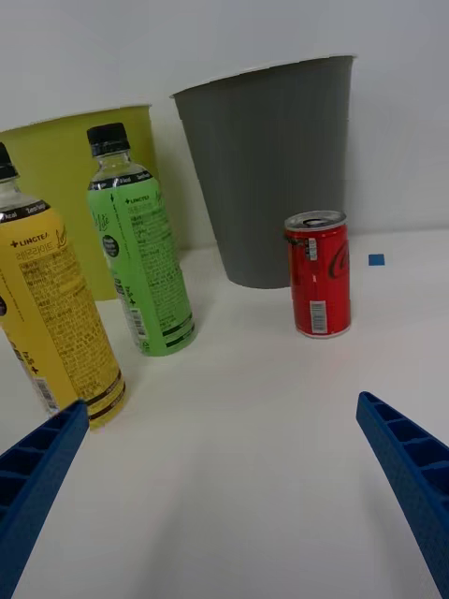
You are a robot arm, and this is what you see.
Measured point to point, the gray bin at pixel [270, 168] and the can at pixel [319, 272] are 0.137 metres apart.
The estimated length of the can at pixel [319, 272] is 0.114 metres.
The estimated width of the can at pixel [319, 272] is 0.050 metres.
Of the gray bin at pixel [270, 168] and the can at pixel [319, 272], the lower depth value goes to the can.
